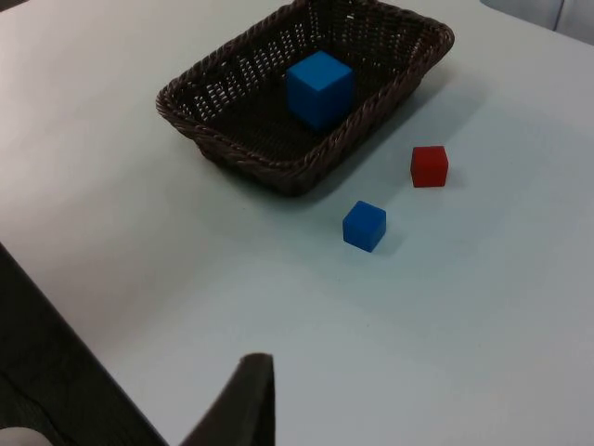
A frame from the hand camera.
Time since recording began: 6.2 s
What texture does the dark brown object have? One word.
Woven
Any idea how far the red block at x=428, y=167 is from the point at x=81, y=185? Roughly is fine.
~346 millimetres
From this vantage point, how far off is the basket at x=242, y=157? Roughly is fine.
~500 millimetres
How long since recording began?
It has been 6.2 seconds since recording began.
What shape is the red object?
The red object is a cube.
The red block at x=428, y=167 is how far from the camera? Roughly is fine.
~536 millimetres
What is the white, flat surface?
A tabletop
